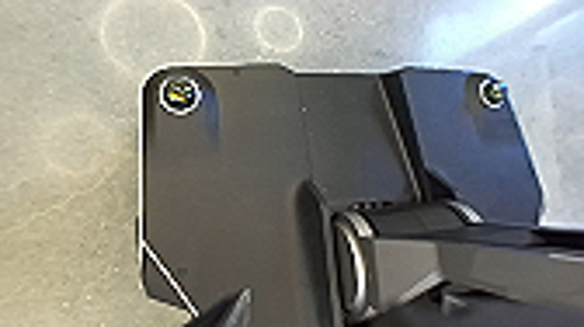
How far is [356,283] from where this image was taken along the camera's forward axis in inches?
13.89

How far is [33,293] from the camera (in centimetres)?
61.7

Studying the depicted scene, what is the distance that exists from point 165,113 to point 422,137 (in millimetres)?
397

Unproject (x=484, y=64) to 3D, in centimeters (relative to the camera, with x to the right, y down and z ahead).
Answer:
(63.6, -32.6, 104.0)

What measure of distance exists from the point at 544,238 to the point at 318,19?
74.5cm

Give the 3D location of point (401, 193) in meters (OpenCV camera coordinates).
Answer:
(0.177, 0.049, 0.511)

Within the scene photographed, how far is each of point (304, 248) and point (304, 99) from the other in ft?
0.827

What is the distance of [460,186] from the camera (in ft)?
1.678

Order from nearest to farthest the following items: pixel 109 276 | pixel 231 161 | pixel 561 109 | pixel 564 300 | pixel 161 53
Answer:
pixel 564 300
pixel 231 161
pixel 109 276
pixel 161 53
pixel 561 109

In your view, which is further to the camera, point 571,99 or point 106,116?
point 571,99

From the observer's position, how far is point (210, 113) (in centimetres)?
44.4

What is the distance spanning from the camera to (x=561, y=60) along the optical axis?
43.12 inches

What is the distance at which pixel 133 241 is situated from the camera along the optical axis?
668mm

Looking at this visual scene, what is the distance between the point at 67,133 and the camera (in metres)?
0.685

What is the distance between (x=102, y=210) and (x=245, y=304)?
68.2 centimetres

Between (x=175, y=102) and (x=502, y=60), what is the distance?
1.106 meters

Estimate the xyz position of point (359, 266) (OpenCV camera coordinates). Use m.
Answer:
(0.075, 0.114, 0.350)

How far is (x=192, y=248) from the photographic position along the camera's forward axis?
39.7 centimetres

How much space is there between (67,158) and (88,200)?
101mm

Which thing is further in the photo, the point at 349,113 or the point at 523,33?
the point at 523,33

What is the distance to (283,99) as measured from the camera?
477mm

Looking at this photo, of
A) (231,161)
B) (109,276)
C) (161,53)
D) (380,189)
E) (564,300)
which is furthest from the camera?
(161,53)

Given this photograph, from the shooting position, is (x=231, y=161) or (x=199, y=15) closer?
(x=231, y=161)
